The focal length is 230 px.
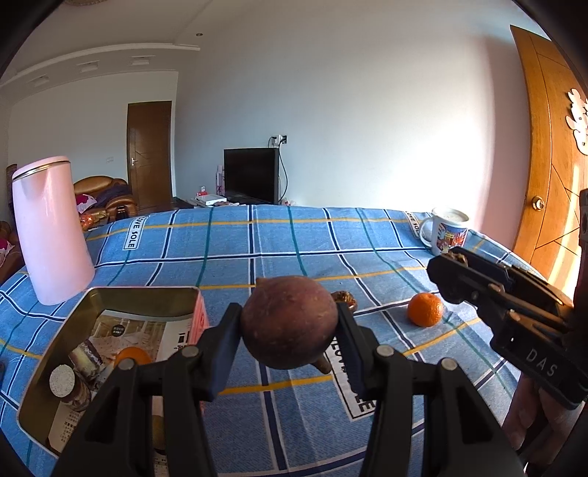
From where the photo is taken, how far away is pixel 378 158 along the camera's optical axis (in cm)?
115.7

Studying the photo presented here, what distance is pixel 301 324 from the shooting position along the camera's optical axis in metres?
0.089

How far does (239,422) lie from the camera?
12.9 cm

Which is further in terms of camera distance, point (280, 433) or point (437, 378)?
point (280, 433)

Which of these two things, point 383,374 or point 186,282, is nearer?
point 383,374

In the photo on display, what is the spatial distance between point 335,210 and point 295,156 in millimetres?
1303

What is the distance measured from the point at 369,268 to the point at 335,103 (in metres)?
1.337

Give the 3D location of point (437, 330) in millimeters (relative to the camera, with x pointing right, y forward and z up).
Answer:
(181, 216, -97)

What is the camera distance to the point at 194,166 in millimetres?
3029

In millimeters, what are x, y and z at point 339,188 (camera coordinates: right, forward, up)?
(340, 1420, 413)

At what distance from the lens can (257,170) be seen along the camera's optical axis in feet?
5.568

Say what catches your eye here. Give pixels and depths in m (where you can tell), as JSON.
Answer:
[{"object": "loose orange", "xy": [425, 309], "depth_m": 0.218}, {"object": "wooden door", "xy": [544, 165]}, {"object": "open metal tin", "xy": [88, 294]}, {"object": "printed white mug", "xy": [448, 231], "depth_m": 0.374}, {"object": "small brown fruit", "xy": [347, 298]}, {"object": "tall pink kettle", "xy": [52, 231]}]

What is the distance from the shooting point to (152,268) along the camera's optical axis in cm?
31.9

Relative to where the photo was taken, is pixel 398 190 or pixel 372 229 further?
pixel 398 190

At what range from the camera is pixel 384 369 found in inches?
2.65

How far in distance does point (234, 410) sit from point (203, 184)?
3168 millimetres

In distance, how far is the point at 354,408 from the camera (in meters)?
0.142

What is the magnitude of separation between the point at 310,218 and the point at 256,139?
175.2cm
